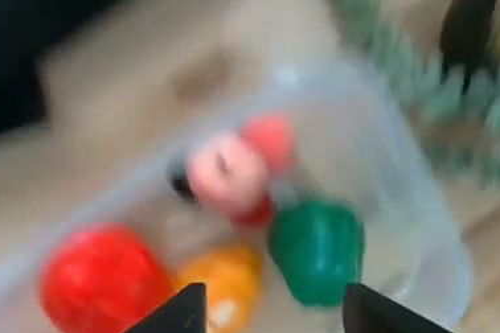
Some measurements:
| TCP approach offset of the red fruit near 98,280 | 58 mm |
| the red fruit near 98,280 left-right relation to gripper | left |
